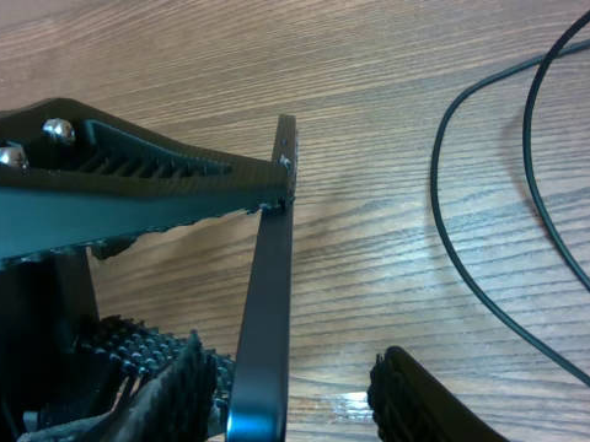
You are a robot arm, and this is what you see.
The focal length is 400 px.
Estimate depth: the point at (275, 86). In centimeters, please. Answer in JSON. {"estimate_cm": 34.6}
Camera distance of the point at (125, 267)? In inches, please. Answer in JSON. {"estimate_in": 13.6}
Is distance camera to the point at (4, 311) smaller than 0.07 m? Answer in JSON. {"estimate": false}
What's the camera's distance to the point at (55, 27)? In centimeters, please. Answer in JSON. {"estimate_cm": 45.2}
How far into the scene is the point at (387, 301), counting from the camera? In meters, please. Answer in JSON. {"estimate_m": 0.275}
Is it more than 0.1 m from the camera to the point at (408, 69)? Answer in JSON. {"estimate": true}
